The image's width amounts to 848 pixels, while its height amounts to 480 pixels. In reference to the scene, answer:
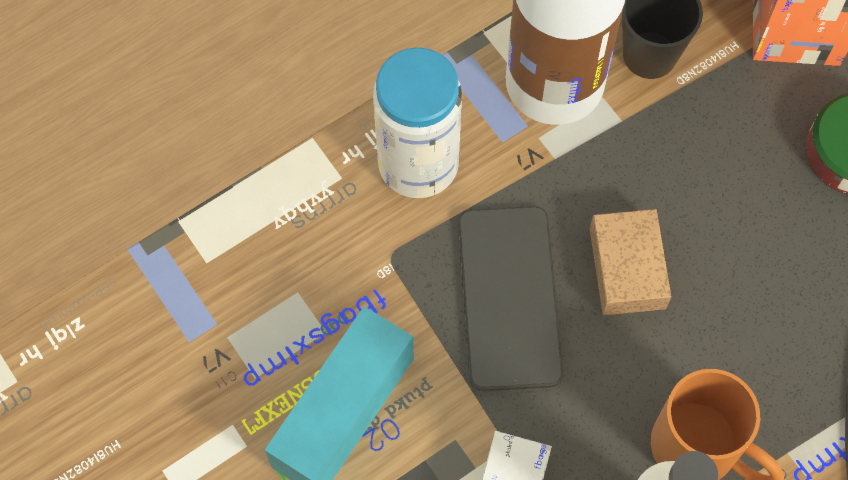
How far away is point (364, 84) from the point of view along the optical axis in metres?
2.11

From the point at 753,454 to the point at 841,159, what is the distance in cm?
28.7

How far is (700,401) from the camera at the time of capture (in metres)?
1.26

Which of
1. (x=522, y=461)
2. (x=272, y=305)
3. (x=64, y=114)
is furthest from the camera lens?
(x=64, y=114)

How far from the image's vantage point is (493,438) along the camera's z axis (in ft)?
4.02

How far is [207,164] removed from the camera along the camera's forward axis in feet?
6.77

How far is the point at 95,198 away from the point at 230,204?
75.6cm

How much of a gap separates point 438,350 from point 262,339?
0.15 metres

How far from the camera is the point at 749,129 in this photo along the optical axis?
1.36 meters

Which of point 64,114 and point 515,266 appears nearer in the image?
point 515,266

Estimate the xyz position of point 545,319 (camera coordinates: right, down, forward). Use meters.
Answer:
(0.101, 0.066, 1.291)

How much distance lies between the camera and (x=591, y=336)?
1295 millimetres

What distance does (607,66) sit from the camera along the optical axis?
51.64 inches

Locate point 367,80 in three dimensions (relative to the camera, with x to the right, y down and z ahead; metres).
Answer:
(-0.076, -0.215, 2.108)

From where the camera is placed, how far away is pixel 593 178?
1346 millimetres

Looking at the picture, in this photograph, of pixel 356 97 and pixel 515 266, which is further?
pixel 356 97

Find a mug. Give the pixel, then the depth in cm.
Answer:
(713,424), 126.3 cm

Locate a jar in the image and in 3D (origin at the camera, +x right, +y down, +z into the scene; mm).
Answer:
[417, 122], at (-5, -90, 1202)

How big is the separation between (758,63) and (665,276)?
0.777ft
